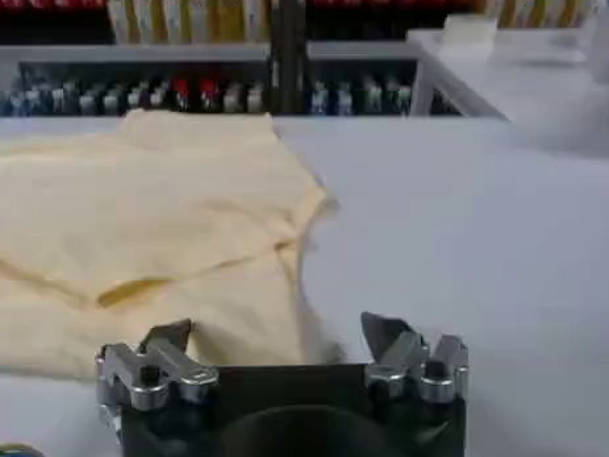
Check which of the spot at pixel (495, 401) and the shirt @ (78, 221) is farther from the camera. The shirt @ (78, 221)
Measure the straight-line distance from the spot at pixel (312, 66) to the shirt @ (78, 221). About 117.3cm
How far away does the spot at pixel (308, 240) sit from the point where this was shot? About 31.9cm
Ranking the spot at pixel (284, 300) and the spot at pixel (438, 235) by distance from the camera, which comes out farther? The spot at pixel (438, 235)
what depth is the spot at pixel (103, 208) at About 34.1cm
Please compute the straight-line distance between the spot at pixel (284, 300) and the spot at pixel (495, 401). About 12.1cm
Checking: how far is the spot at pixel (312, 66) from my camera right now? About 136.9cm
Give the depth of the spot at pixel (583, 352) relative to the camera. About 24.3cm
